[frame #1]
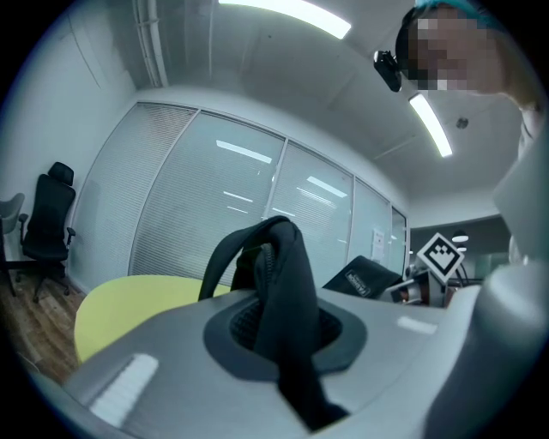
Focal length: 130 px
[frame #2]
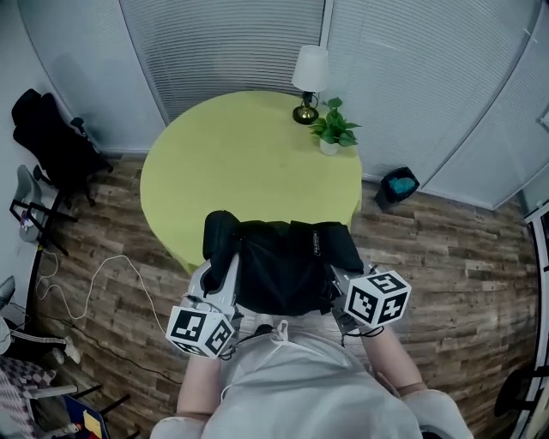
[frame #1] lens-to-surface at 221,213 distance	1.11 m
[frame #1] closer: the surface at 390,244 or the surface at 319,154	the surface at 319,154
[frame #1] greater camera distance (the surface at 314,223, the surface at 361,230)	the surface at 361,230
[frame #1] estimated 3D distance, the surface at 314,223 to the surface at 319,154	0.96 m
